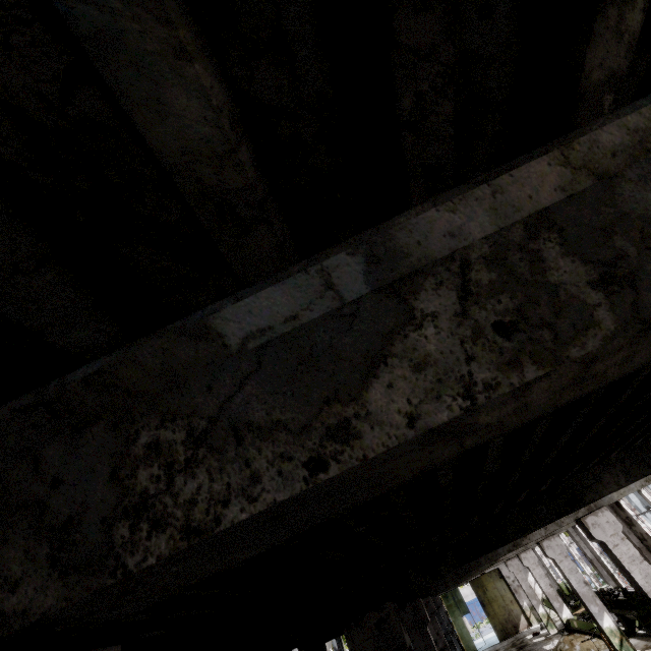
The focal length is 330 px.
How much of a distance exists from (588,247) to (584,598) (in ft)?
60.7

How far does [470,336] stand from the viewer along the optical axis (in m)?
0.67

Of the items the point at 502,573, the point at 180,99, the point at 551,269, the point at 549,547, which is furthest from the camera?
the point at 502,573

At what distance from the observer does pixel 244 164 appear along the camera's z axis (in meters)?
0.73

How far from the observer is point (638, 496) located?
2750 cm

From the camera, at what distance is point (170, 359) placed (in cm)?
73

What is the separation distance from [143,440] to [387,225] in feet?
2.35

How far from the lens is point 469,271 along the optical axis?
2.36 feet

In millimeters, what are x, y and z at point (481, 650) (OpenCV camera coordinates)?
(12419, 25850, 25891)

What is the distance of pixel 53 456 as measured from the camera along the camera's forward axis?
0.72 meters

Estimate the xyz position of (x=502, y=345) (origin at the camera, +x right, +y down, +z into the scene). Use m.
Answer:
(0.36, 0.04, 0.66)

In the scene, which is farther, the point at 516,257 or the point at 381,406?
the point at 516,257

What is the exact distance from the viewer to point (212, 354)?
0.73m

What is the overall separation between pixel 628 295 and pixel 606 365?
167mm

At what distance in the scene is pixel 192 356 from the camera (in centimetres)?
73

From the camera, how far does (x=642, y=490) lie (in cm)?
1169

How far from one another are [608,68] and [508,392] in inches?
36.6

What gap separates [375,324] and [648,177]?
2.28 ft

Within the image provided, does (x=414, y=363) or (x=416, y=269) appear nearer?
(x=414, y=363)

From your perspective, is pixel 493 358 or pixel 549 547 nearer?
pixel 493 358

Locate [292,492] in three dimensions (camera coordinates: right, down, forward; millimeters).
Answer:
(-64, 323, 628)

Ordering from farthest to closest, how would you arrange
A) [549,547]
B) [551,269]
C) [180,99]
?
1. [549,547]
2. [551,269]
3. [180,99]

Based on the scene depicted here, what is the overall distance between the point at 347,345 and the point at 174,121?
56cm
